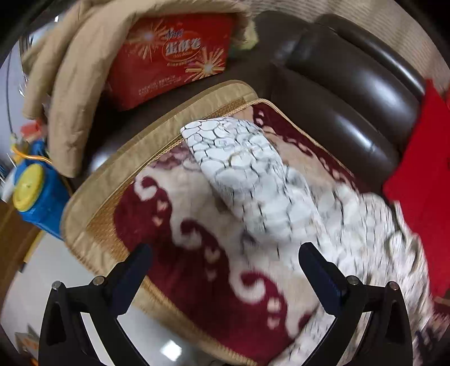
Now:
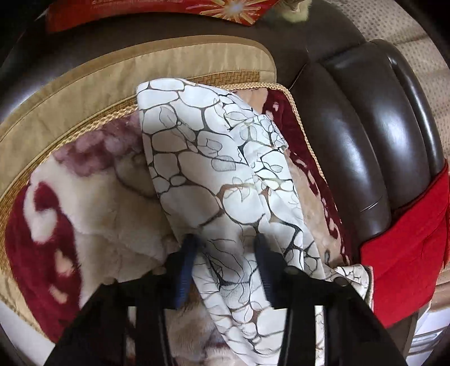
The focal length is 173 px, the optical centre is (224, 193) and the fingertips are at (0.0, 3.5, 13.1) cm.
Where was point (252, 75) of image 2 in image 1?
[239, 101]
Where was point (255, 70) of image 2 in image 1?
[239, 97]
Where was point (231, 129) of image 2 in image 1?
[230, 133]
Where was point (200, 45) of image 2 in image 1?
[201, 98]
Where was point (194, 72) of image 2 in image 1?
[204, 113]
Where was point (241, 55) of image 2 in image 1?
[226, 93]
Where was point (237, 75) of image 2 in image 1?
[230, 106]
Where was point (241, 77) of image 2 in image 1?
[233, 106]
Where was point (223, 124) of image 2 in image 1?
[225, 133]
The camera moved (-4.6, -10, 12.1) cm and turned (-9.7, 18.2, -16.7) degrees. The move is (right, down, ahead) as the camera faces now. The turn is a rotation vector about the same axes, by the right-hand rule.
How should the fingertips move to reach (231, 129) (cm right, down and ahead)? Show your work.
In image 1: (230, 133)
Lens distortion: small
With the camera's turn undone = (230, 133) rotated by (9.7, -18.2, 16.7) degrees = (197, 92)
Shift in y = 92 - 129 = -37 px
Pixels from centre = 92 - 193 = -101 px
Depth = (focal length * move down - pixels from centre * move ahead) / shift = (173 * (-10) - (-101) * 12.1) / (-37) = (-1730 - (-1222.1)) / (-37) = -507.9 / (-37) = 13.7 cm
Right of the camera: about 0.6 cm
Down from the camera: about -5.4 cm
From the fingertips = (right, down, depth) - fingertips = (0.6, -5.4, 13.7) - (0.0, 3.5, 13.1) = (0.6, -8.9, 0.6) cm
Between the fingers? no
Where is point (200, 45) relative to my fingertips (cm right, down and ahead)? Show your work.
In image 1: (201, 98)
Lens distortion: too large to triangulate
Depth by eye: about 13.6 cm
Right of the camera: about -2.6 cm
Down from the camera: about -16.1 cm
From the fingertips = (right, down, depth) - fingertips = (-2.6, -16.1, 13.6) - (0.0, 3.5, 13.1) = (-2.6, -19.6, 0.5) cm
Between the fingers? no
